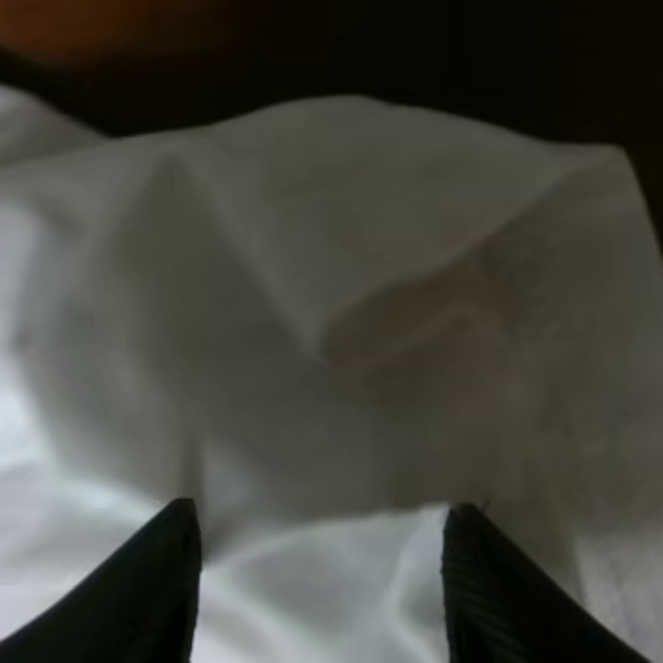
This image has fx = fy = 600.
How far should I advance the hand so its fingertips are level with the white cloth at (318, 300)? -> 0.6 in.
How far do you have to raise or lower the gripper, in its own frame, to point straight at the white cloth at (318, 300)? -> 1.4 in up.
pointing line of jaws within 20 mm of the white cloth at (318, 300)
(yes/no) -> No.
